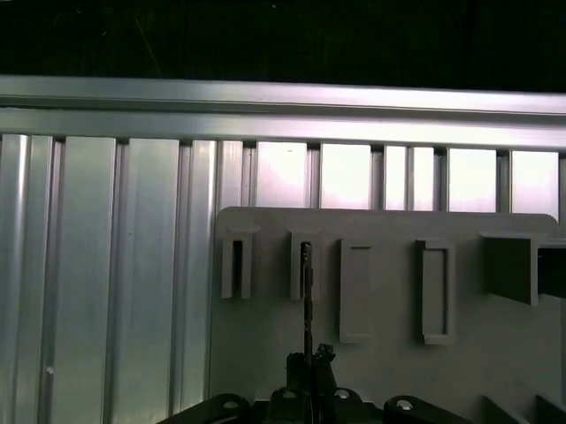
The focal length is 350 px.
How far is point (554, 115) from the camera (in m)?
0.22
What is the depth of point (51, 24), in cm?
99.3
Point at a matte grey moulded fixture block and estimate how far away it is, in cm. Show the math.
Pixel: (411, 318)
Opposite edges: (211, 309), (560, 318)
Apparent size = √((560 − 211)² + (318 − 309)²) = 349 px
Actual size ≈ 20.9 cm
Depth = focal length × actual size ÷ apparent size = 350 × 20.9 ÷ 349 = 21.0 cm
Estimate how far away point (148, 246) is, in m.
0.21
